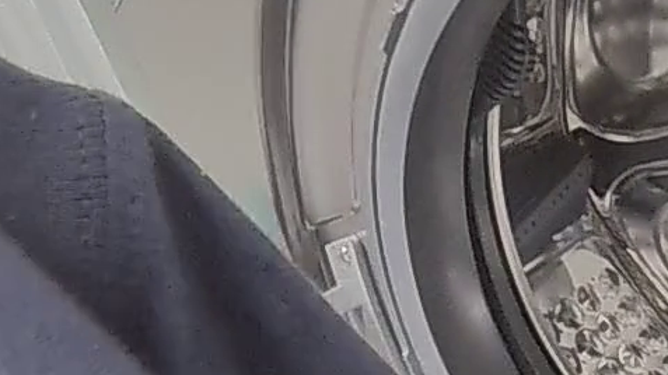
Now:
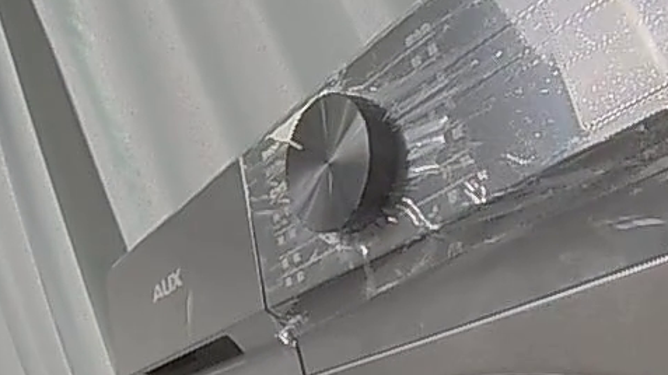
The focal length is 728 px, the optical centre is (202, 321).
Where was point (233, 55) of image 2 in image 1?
out of view
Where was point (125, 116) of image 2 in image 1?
out of view
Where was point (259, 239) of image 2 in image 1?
out of view
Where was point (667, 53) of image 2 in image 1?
out of view
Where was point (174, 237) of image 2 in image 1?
out of view
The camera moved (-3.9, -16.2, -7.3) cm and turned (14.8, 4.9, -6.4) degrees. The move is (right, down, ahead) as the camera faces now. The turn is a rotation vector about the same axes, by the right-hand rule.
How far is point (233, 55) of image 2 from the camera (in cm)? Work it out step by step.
In image 1: out of view, so can't triangulate
Estimated depth ≈ 113.1 cm
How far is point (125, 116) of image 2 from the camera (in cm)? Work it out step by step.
In image 1: out of view, so can't triangulate
Estimated depth ≈ 141.2 cm
